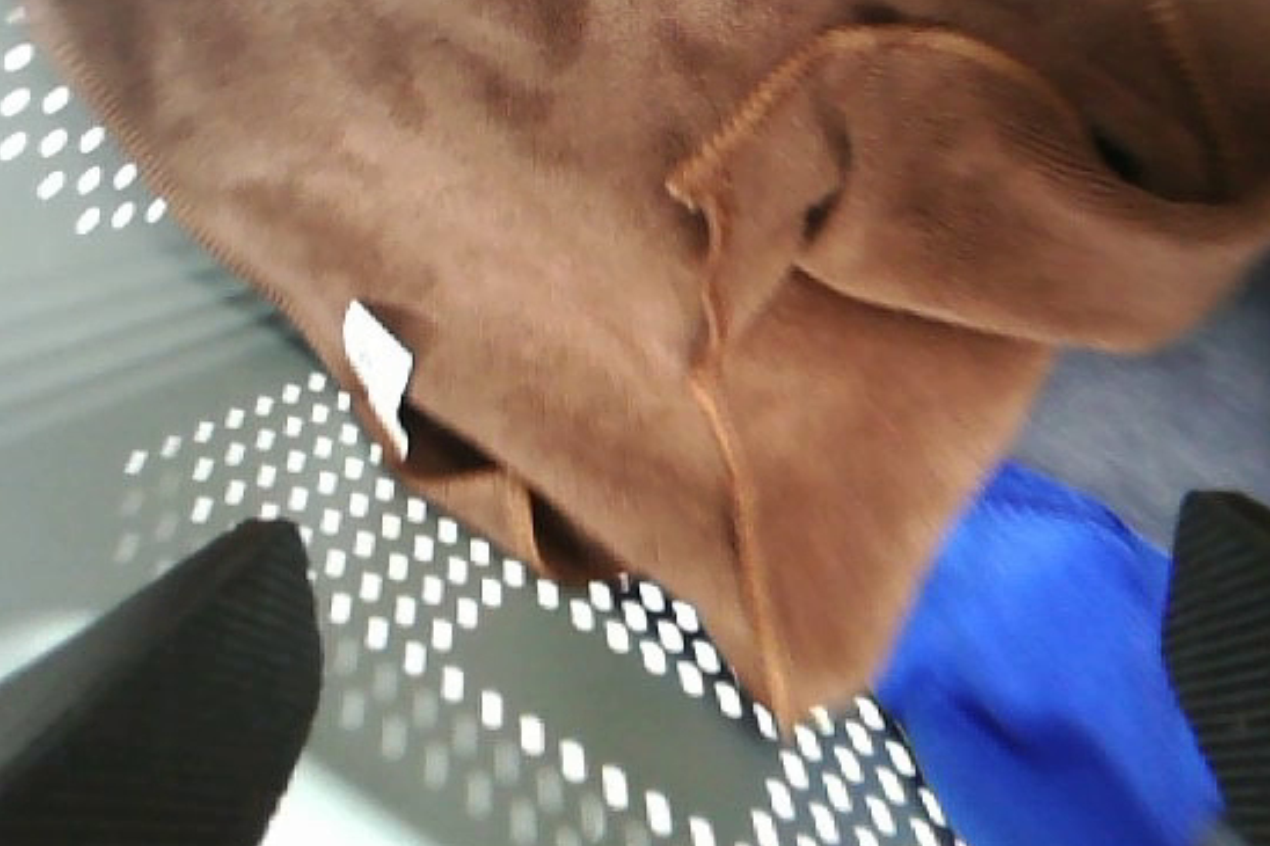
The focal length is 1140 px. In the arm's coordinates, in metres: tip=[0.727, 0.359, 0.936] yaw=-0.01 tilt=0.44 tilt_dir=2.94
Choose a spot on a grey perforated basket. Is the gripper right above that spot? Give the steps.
Grey perforated basket: at (457, 569)
Going straight down, the gripper lands at: (972, 304)
Gap right in the image ≈ -0.114 m
Gap up in the image ≈ -0.079 m
Image right, in the arm's axes = (cos(yaw), sin(yaw)) = (cos(-0.01), sin(-0.01)) = (1.000, -0.010)
Image up, in the arm's axes = (-sin(yaw), cos(yaw)) = (0.010, 1.000)
Move = gap right · image right + gap up · image up = -0.114 · (1.000, -0.010) + (-0.079) · (0.010, 1.000) = (-0.115, -0.078) m
Target = tip + move = (0.727, 0.359) + (-0.115, -0.078) = (0.612, 0.281) m
Distance to move = √((-0.115)² + (-0.078)²) = 0.139 m
Lined up (within 0.02 m)? 0.139 ≥ 0.02, so no
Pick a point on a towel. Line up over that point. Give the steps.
Towel: at (689, 177)
Going straight down, the gripper lands at: (972, 304)
Gap right in the image ≈ -0.040 m
Gap up in the image ≈ 0.028 m
Image right, in the arm's axes = (cos(yaw), sin(yaw)) = (cos(-0.01), sin(-0.01)) = (1.000, -0.010)
Image up, in the arm's axes = (-sin(yaw), cos(yaw)) = (0.010, 1.000)
Move = gap right · image right + gap up · image up = -0.040 · (1.000, -0.010) + 0.028 · (0.010, 1.000) = (-0.040, 0.028) m
Target = tip + move = (0.727, 0.359) + (-0.040, 0.028) = (0.687, 0.387) m
Distance to move = √((-0.040)² + 0.028²) = 0.049 m
Already lined up (within 0.02 m)? 0.049 ≥ 0.02, so no
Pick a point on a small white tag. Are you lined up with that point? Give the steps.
Small white tag: at (374, 367)
Going straight down, the gripper lands at: (972, 304)
Gap right in the image ≈ -0.155 m
Gap up in the image ≈ -0.042 m
Image right, in the arm's axes = (cos(yaw), sin(yaw)) = (cos(-0.01), sin(-0.01)) = (1.000, -0.010)
Image up, in the arm's axes = (-sin(yaw), cos(yaw)) = (0.010, 1.000)
Move = gap right · image right + gap up · image up = -0.155 · (1.000, -0.010) + (-0.042) · (0.010, 1.000) = (-0.155, -0.040) m
Target = tip + move = (0.727, 0.359) + (-0.155, -0.040) = (0.572, 0.319) m
Distance to move = √((-0.155)² + (-0.040)²) = 0.160 m
Lined up (within 0.02 m)? 0.160 ≥ 0.02, so no
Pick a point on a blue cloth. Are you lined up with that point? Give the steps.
Blue cloth: at (1037, 661)
Going straight down, the gripper lands at: (972, 304)
Gap right in the image ≈ 0.018 m
Gap up in the image ≈ -0.084 m
Image right, in the arm's axes = (cos(yaw), sin(yaw)) = (cos(-0.01), sin(-0.01)) = (1.000, -0.010)
Image up, in the arm's axes = (-sin(yaw), cos(yaw)) = (0.010, 1.000)
Move = gap right · image right + gap up · image up = 0.018 · (1.000, -0.010) + (-0.084) · (0.010, 1.000) = (0.017, -0.084) m
Target = tip + move = (0.727, 0.359) + (0.017, -0.084) = (0.744, 0.275) m
Distance to move = √(0.017² + (-0.084)²) = 0.086 m
Lined up (within 0.02 m)? 0.086 ≥ 0.02, so no
